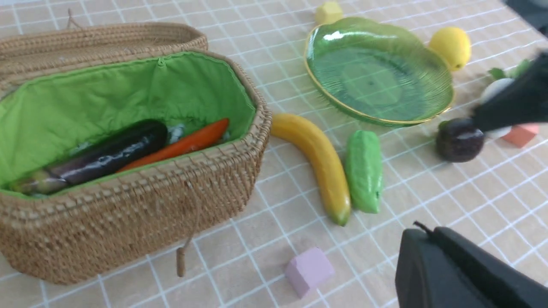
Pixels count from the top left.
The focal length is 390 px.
Query: From the camera's point of view, is the orange carrot at x=183, y=143 or the surface at x=103, y=191 farther away? Tell me briefly.
Result: the orange carrot at x=183, y=143
Query: is the surface at x=319, y=76 behind the surface at x=173, y=85 depth-wise
Reply YES or NO.
Result: YES
Query: Please estimate how far the surface at x=182, y=175 lies from the surface at x=467, y=205. In centimeters, please. Answer in a sentence.
Result: It comes to 41.1 cm.
Query: In this image, is the surface at x=467, y=205 over 20 cm away from the camera? Reply YES or NO.
Result: YES
Query: What depth would a depth sensor at the camera report for the surface at x=281, y=161? In centimeters, please. Tell me briefly.
Result: 52.8 cm or so.
Query: please estimate depth for the surface at x=388, y=155
In centimeters, please. Tell me briefly.
Result: Roughly 57.5 cm from the viewpoint.
Query: Tell me how far into the scene the surface at x=182, y=175 sits, measured from the camera. In centimeters, please. Tell me briefly.
Result: 33.1 cm, roughly.
